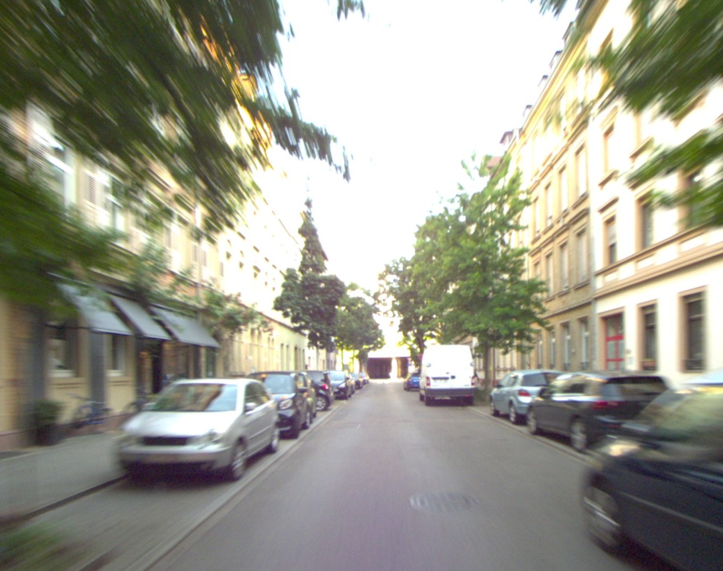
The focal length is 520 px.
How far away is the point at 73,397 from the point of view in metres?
11.2

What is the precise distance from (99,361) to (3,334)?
2.98 m

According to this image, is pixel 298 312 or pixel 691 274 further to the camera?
pixel 298 312

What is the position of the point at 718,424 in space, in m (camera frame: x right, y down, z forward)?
(2.09, 0.82, 2.94)

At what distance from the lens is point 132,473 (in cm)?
637

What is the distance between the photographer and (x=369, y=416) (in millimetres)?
18130

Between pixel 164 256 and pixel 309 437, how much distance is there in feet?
21.5

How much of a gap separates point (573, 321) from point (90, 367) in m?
18.7

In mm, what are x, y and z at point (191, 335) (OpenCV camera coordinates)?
(-5403, 1658, 16487)

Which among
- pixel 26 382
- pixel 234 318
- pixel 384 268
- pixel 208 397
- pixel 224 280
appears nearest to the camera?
pixel 208 397

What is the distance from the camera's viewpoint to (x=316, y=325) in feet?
74.1

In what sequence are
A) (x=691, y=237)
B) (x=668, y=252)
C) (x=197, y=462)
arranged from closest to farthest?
(x=691, y=237) → (x=197, y=462) → (x=668, y=252)

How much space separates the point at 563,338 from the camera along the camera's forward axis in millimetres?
24017

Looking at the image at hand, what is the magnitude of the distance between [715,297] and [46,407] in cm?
1531

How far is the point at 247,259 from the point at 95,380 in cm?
1496

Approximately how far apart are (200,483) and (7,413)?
517 cm

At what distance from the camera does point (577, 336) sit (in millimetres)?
22006

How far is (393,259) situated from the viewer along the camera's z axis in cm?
5582

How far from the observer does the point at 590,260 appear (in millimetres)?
20994

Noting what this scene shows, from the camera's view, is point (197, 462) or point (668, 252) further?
point (668, 252)

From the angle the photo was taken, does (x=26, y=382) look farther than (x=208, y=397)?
Yes

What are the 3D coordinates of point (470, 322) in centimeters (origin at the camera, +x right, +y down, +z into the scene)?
(438, 159, 2116)

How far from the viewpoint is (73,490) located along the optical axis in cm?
687
